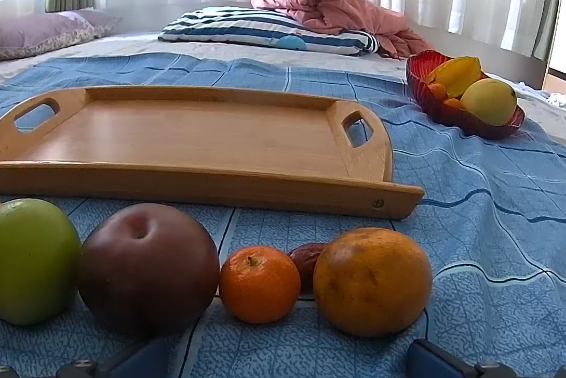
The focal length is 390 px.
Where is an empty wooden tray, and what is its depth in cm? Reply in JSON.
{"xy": [189, 134], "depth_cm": 34.6}
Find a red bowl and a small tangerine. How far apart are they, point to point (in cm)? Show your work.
Red bowl: pixel (443, 111), depth ≈ 51.4 cm
Small tangerine: pixel (259, 283), depth ≈ 16.0 cm
Offset in the image plane ≈ 32.2 cm
Depth offset = 51.4 − 16.0 = 35.4 cm
Straight-line distance = √(offset in the image plane² + depth offset²) = √(32.2² + 35.4²) = 47.9 cm
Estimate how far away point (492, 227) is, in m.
0.256
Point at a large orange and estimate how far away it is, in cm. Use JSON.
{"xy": [373, 281], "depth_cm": 14.7}
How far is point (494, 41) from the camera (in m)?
1.463
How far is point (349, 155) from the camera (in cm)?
32.3
